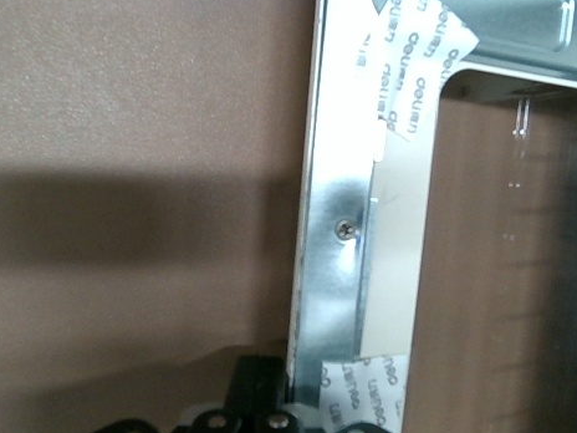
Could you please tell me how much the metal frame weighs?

Sorry, the photo can't show that.

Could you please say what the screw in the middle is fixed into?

The shiny metal strip.

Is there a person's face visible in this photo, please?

No, there is no face visible in the photo.

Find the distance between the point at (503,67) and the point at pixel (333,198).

2.8 inches

